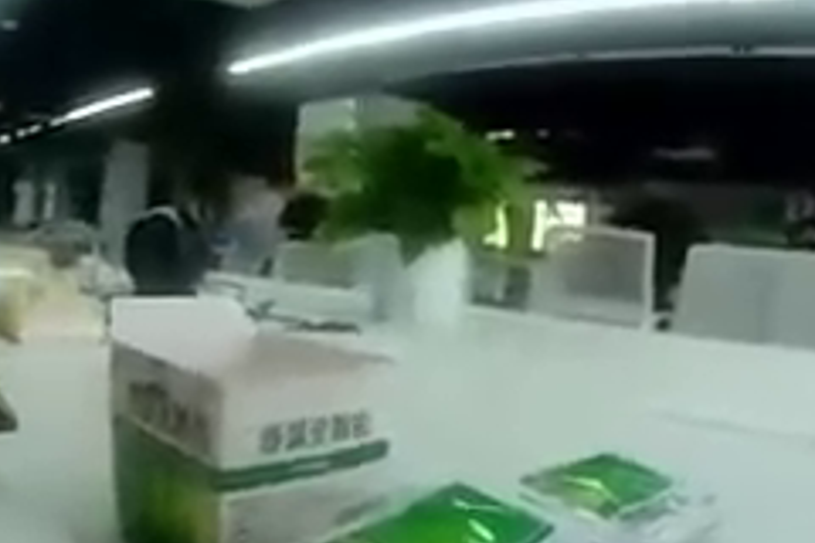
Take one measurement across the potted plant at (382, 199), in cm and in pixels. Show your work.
Actual size ≈ 25.5 cm
Edge pixels: (311, 162), (468, 244)
Size in the image = √((468 − 311)² + (244 − 162)²) = 177 px
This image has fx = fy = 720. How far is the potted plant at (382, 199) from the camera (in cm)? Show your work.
Depth = focal length × actual size / size in the image = 720 × 25.5 / 177 = 103.7 cm
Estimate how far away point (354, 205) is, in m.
0.980
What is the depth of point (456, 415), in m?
0.503
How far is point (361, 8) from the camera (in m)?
4.200
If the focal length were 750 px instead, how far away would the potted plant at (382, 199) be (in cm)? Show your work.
Depth = focal length × actual size / size in the image = 750 × 25.5 / 177 = 108.1 cm
